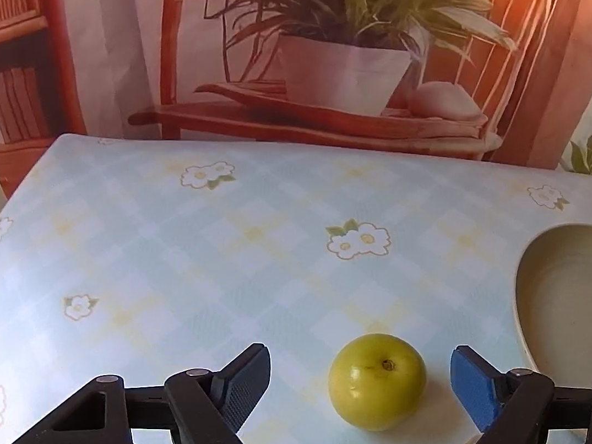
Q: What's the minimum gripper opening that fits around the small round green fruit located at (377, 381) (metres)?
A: approx. 0.04m
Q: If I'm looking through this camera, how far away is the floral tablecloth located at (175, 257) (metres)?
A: approx. 0.26m
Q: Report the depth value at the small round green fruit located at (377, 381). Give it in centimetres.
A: approx. 18cm
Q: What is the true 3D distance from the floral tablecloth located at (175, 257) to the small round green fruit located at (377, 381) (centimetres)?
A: approx. 16cm
